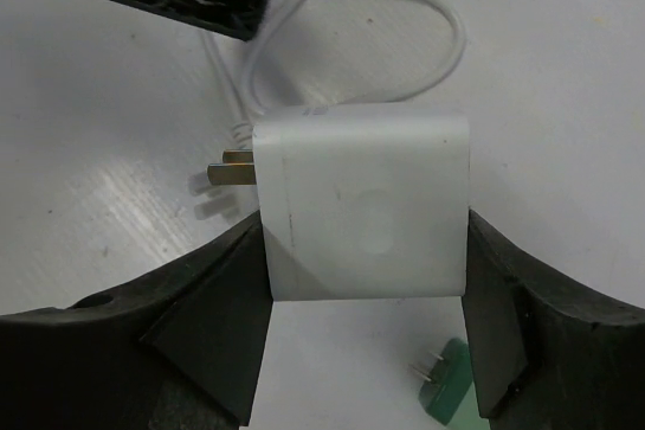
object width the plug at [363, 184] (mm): 54
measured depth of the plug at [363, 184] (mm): 120
